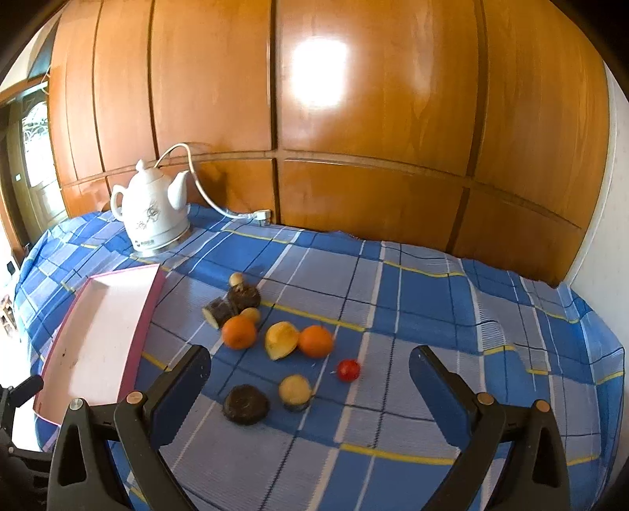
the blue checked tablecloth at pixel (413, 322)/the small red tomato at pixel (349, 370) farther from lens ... the blue checked tablecloth
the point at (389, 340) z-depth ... 0.29 m
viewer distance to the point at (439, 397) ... 0.07 m
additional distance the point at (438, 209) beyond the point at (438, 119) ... 0.10 m
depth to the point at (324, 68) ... 0.31 m
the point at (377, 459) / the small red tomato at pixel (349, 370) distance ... 0.10 m
